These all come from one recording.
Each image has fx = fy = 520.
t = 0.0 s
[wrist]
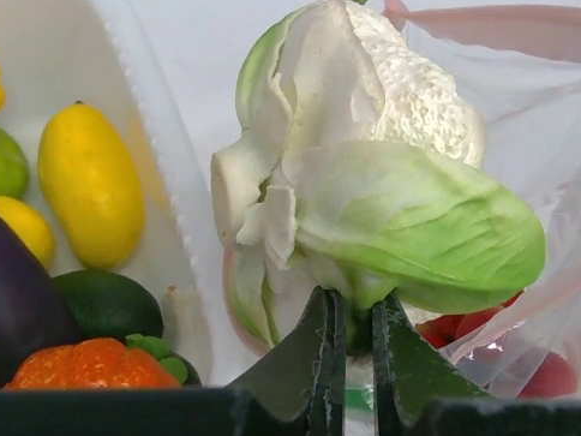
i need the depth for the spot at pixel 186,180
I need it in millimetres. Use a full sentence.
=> The picture puts the spot at pixel 186,180 at a depth of 274 millimeters.
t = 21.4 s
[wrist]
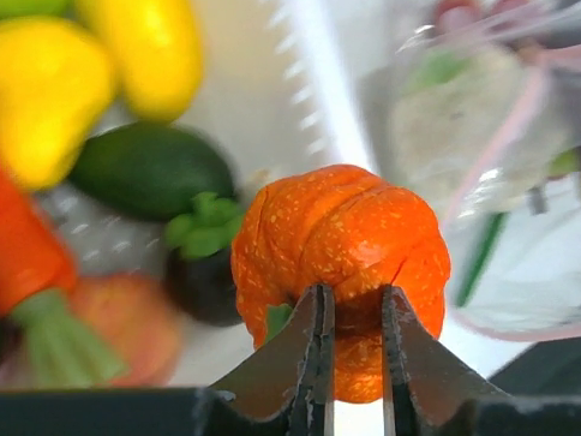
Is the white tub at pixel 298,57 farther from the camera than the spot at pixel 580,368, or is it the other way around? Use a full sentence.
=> Comparing how far the white tub at pixel 298,57 and the spot at pixel 580,368 are from the camera, the farther is the spot at pixel 580,368.
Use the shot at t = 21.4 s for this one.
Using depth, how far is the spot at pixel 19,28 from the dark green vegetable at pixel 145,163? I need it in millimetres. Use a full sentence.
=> In the real scene, the spot at pixel 19,28 and the dark green vegetable at pixel 145,163 are separated by 84 millimeters, point to point.
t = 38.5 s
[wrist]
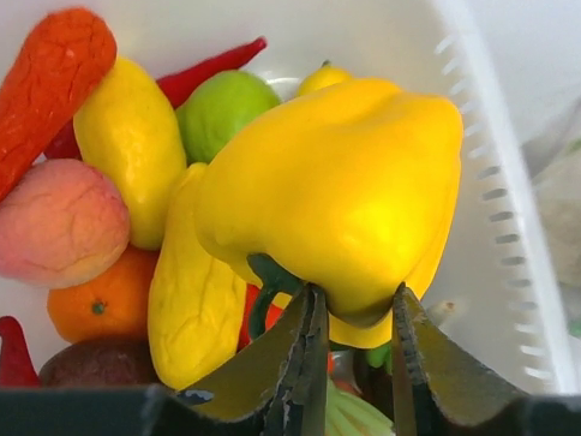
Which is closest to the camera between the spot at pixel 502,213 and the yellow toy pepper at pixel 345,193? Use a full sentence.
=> Of the spot at pixel 502,213 and the yellow toy pepper at pixel 345,193, nearest the camera position is the yellow toy pepper at pixel 345,193.
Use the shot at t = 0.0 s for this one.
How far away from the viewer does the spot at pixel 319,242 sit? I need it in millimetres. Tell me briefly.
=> The depth of the spot at pixel 319,242 is 121 millimeters.
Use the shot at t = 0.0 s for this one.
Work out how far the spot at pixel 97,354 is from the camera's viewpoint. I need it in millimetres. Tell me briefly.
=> The depth of the spot at pixel 97,354 is 241 millimeters.
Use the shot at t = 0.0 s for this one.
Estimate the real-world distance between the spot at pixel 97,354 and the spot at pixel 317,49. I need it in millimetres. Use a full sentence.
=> distance from the spot at pixel 97,354 to the spot at pixel 317,49 is roughly 172 millimeters
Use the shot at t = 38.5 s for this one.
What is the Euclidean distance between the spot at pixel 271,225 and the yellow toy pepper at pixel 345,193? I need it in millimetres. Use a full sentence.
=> The distance separating the spot at pixel 271,225 and the yellow toy pepper at pixel 345,193 is roughly 21 millimeters.
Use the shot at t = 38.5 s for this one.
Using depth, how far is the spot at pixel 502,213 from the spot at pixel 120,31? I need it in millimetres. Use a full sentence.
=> In the real scene, the spot at pixel 502,213 and the spot at pixel 120,31 are separated by 240 millimeters, point to point.
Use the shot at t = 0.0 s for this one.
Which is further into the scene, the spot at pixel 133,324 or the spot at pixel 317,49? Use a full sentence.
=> Given the spot at pixel 133,324 and the spot at pixel 317,49, the farther one from the lens is the spot at pixel 133,324.
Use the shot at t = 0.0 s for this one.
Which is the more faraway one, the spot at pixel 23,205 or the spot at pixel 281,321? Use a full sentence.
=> Between the spot at pixel 23,205 and the spot at pixel 281,321, the one lying at greater depth is the spot at pixel 23,205.
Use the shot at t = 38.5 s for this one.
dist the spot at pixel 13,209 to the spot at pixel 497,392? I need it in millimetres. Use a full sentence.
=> Measured in 3D, the distance from the spot at pixel 13,209 to the spot at pixel 497,392 is 250 millimeters.
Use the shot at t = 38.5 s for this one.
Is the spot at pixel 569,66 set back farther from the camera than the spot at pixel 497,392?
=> Yes.
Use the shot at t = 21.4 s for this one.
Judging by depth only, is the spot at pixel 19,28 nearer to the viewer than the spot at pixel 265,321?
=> No.
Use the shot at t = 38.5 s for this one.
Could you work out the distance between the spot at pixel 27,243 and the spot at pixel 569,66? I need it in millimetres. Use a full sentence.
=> The distance separating the spot at pixel 27,243 and the spot at pixel 569,66 is roughly 422 millimeters.
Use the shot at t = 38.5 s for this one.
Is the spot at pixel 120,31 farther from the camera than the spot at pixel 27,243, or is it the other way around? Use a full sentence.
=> Between the spot at pixel 120,31 and the spot at pixel 27,243, the greater distance from the camera belongs to the spot at pixel 120,31.
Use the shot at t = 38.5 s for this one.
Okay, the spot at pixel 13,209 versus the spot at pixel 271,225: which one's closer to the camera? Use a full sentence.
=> Between the spot at pixel 13,209 and the spot at pixel 271,225, the one more in the foreground is the spot at pixel 271,225.
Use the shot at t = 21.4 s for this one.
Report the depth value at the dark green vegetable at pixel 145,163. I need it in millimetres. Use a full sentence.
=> The dark green vegetable at pixel 145,163 sits 293 millimeters from the camera.
